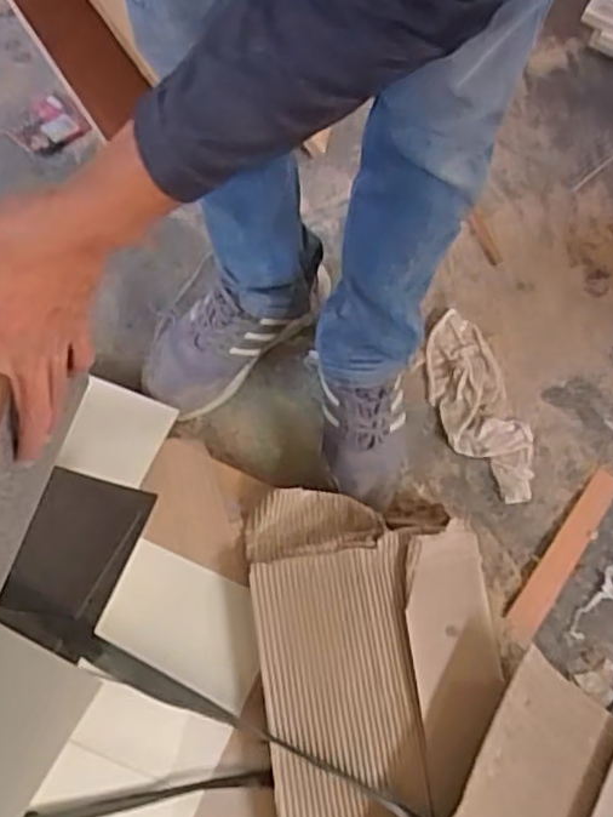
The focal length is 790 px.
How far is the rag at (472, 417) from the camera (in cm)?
101.3
